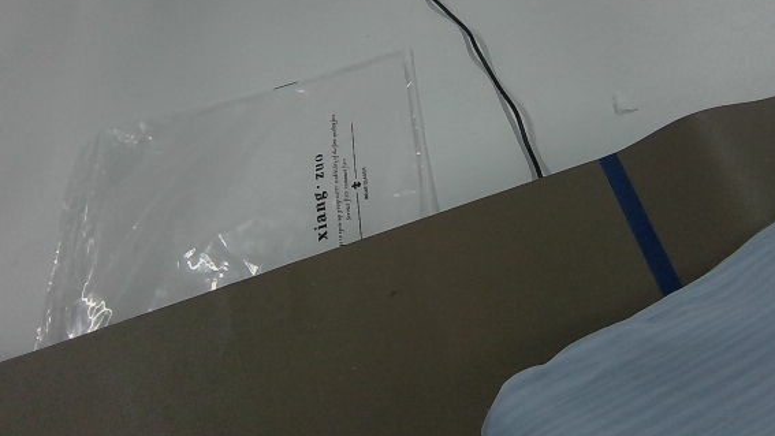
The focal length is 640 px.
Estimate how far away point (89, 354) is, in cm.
37.2
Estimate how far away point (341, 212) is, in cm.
50.6
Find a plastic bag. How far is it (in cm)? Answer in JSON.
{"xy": [189, 202], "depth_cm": 55.7}
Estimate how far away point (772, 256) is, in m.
0.290
